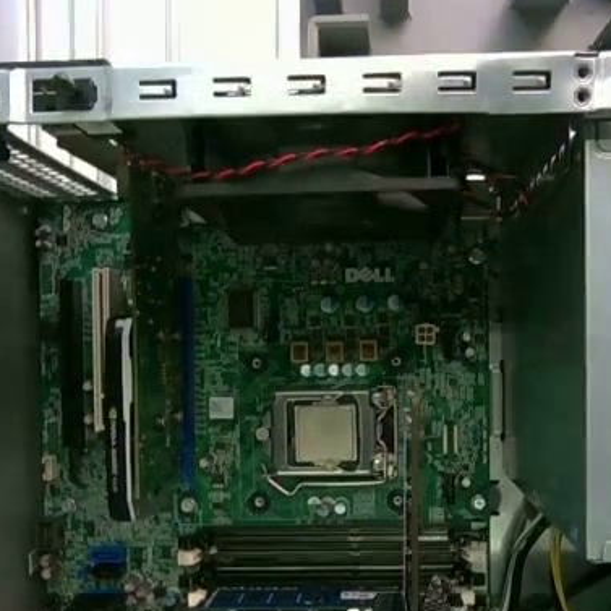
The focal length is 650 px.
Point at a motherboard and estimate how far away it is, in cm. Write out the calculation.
Pixel: (252, 401)
Edge pixels: (43, 424), (489, 426)
Span in the image = √((489 - 43)² + (426 - 424)²) = 446 px
Actual span ≈ 24.2 cm
Depth = focal length × actual span / span in the image = 650 × 24.2 / 446 = 35.3 cm
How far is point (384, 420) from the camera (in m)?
0.34
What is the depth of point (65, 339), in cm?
34.4
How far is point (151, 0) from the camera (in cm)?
35.7
